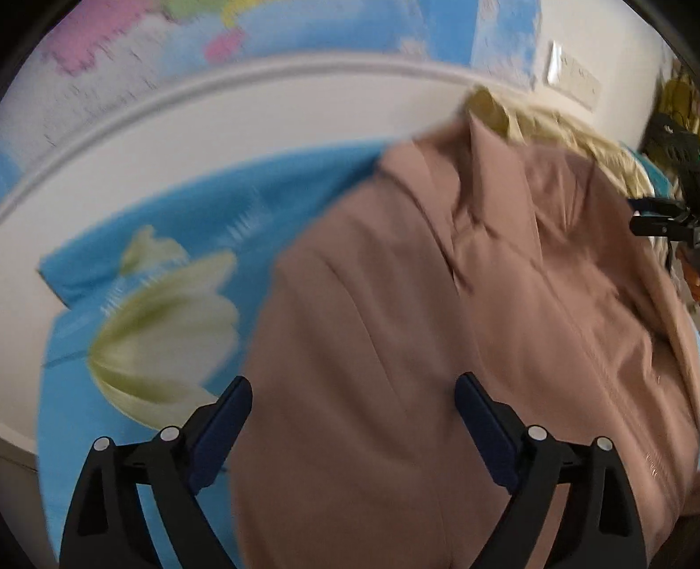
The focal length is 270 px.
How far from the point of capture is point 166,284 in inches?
8.05

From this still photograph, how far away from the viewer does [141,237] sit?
9.23 inches

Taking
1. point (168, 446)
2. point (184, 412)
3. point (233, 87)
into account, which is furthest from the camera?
point (233, 87)

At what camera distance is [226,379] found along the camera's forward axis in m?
0.154

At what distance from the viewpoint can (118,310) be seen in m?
0.184

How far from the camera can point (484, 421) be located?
0.278 feet

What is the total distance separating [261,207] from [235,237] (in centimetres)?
4.8

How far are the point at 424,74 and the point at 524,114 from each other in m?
0.139

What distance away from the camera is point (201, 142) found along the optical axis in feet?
0.731

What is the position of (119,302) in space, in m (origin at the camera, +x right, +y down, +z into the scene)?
(-0.218, 0.013, 0.191)

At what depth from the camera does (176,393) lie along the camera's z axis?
5.68 inches

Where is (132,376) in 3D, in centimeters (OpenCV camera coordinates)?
(-16.2, 6.5, 14.7)

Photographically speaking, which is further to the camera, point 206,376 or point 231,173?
point 231,173

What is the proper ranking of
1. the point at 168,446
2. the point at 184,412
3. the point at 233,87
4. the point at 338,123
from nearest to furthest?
the point at 168,446 → the point at 184,412 → the point at 233,87 → the point at 338,123

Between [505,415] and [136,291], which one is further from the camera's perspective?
[136,291]

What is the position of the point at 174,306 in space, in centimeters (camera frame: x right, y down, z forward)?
(-14.3, 1.6, 18.9)

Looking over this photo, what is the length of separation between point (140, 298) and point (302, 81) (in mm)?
260

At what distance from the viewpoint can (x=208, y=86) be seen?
0.604 feet

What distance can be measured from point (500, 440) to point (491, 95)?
0.381 m

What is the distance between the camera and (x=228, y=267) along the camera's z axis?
0.217 meters

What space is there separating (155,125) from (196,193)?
0.093m

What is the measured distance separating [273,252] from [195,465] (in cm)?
18.8

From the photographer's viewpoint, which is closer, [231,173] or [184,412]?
[184,412]
